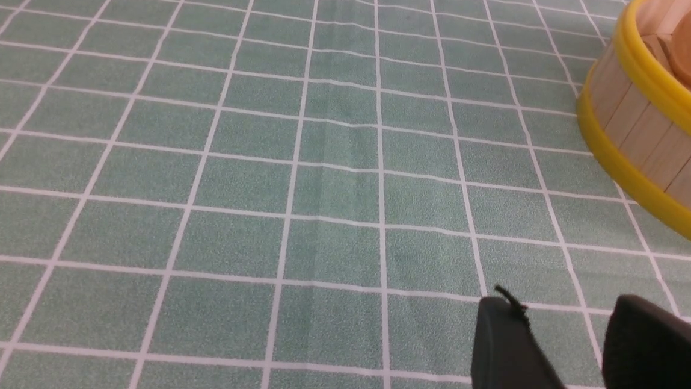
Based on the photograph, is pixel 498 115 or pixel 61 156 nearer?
pixel 61 156

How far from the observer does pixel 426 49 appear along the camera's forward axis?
0.39 m

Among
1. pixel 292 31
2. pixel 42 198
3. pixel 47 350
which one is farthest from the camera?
pixel 292 31

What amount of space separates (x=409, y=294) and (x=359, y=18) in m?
0.24

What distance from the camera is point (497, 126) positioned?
0.34 m

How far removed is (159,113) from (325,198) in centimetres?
10.5

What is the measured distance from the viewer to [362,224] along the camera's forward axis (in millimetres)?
265

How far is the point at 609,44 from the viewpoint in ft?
1.08

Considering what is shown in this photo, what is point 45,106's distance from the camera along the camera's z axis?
0.950 ft

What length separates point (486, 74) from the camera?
0.38 m

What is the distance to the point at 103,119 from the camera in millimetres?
288

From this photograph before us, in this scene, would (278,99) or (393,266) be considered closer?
(393,266)

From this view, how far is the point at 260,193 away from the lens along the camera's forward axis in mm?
270

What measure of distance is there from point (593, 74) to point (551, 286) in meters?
0.16

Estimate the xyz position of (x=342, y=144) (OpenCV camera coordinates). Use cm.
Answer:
(-0.2, -2.8, 30.3)

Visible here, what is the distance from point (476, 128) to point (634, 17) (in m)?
0.11

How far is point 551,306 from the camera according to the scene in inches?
9.78

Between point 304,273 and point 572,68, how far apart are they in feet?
0.89

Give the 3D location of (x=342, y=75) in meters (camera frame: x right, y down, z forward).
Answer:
(-0.002, -0.076, 0.348)

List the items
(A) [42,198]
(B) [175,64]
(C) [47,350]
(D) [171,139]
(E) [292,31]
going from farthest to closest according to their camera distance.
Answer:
(E) [292,31]
(B) [175,64]
(D) [171,139]
(A) [42,198]
(C) [47,350]

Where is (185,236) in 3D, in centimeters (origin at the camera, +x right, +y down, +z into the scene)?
(-7.2, 1.9, 24.5)

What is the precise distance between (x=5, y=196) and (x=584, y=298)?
0.27 metres

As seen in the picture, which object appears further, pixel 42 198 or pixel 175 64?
pixel 175 64
